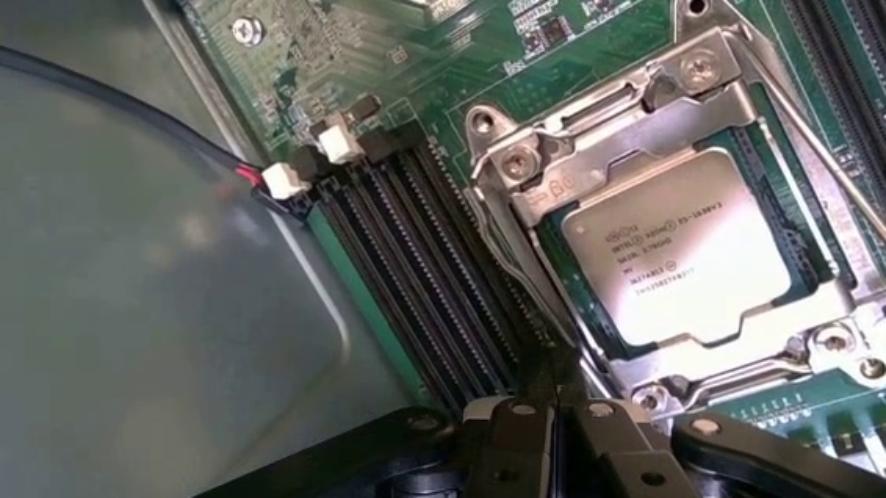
Operator: Is the left half of the image free of the processor socket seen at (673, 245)?
Robot: yes
Operator: To centre the processor socket in the photo, should the camera be panned right or left?
Robot: right
